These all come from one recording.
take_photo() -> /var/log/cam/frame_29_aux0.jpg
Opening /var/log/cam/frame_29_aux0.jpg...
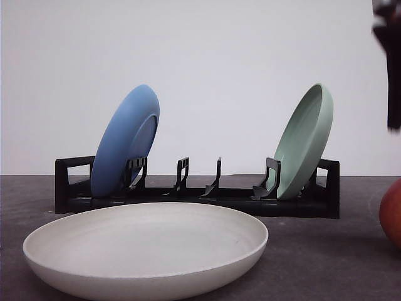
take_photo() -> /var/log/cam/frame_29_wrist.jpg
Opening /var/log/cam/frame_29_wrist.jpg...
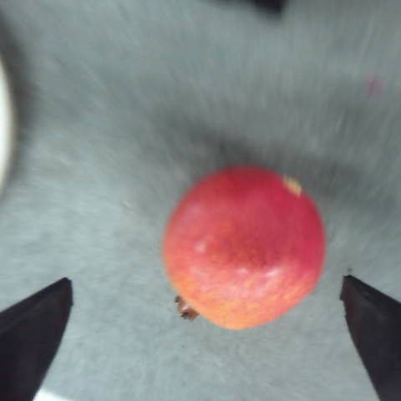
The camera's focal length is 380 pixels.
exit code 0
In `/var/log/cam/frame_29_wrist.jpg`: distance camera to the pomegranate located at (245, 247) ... 6.2 inches
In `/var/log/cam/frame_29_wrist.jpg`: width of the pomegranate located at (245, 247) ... 3.0 inches
